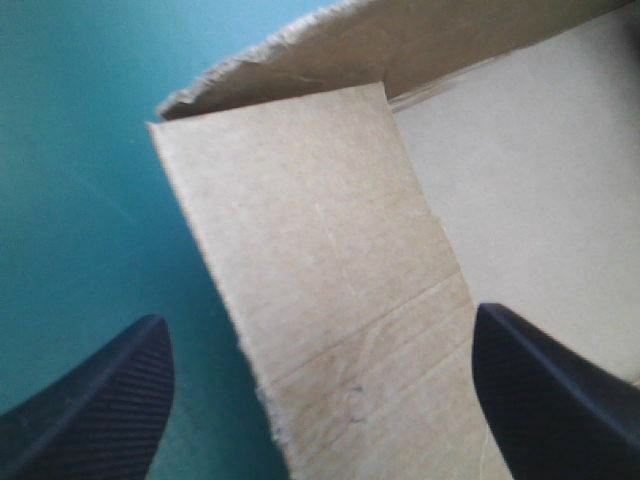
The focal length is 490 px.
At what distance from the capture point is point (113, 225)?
25.5 cm

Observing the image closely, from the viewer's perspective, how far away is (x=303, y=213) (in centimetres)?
16.4

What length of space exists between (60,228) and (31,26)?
0.105 meters

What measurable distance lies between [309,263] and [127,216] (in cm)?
13.5

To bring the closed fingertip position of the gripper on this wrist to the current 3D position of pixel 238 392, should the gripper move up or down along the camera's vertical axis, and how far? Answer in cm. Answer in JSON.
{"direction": "down", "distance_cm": 5.9}

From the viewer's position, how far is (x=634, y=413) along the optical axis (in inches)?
2.83

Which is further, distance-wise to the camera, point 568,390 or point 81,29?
point 81,29

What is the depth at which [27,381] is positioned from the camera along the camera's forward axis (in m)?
0.253

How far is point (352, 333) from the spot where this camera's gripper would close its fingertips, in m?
0.043

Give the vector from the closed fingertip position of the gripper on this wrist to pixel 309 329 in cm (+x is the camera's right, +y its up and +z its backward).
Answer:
(-0.4, -0.4, -3.3)

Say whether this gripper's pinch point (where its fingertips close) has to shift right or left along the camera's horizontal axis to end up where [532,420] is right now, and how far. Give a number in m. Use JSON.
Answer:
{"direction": "right", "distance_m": 0.038}

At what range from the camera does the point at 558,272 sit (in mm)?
250

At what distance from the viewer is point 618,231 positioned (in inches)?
9.84

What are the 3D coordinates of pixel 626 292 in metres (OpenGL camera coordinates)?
(0.155, -0.039, -0.249)

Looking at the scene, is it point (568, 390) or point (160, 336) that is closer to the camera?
point (568, 390)

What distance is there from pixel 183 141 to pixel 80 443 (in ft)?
0.296

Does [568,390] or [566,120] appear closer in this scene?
[568,390]

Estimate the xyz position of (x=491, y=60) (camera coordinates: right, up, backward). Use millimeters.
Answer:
(90, 79, -254)

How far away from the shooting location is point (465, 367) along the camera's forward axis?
184 mm

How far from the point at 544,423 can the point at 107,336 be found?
0.223 meters

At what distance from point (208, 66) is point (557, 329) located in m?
0.222

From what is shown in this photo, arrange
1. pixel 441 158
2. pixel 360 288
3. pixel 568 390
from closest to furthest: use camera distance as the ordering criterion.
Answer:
pixel 568 390 < pixel 360 288 < pixel 441 158

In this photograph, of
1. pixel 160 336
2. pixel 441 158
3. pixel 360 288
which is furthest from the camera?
pixel 441 158

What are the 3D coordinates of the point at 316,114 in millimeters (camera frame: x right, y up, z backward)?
(0, 37, -179)

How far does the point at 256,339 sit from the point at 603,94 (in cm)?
22.1

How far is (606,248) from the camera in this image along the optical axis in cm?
25.0

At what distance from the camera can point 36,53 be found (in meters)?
0.257
